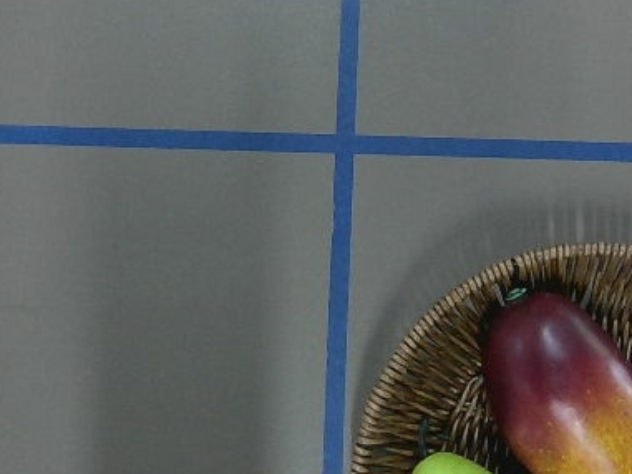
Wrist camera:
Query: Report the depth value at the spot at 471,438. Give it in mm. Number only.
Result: 384
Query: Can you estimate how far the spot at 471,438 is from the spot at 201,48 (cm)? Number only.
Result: 24.4
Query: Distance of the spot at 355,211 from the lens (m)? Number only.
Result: 0.399
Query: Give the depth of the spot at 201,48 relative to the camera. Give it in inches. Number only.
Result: 16.0
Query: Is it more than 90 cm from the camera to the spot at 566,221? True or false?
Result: False.
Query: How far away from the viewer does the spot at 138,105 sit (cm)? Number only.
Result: 40.7
